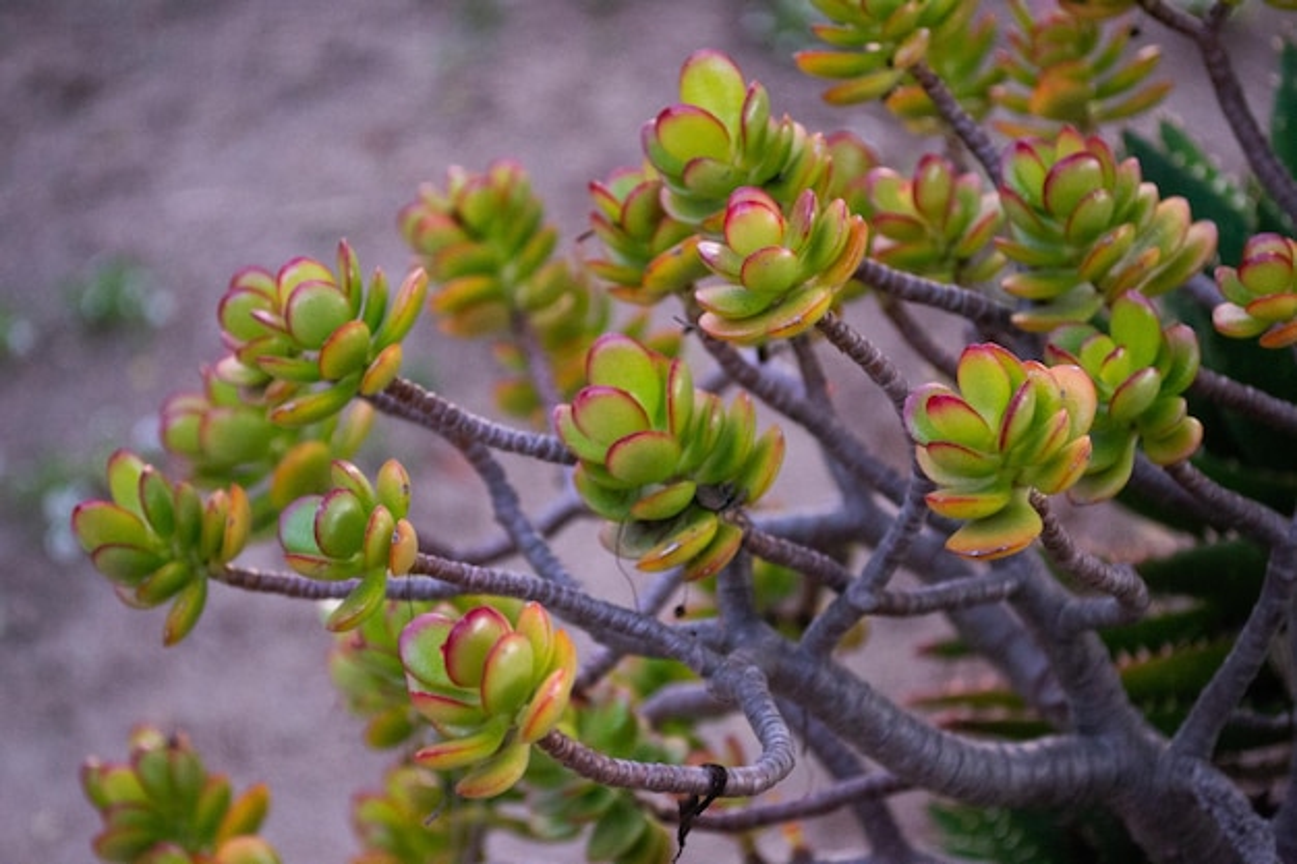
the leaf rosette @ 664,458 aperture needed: 7.7 cm
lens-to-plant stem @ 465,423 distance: 70.9 cm
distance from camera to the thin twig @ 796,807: 81.1 cm
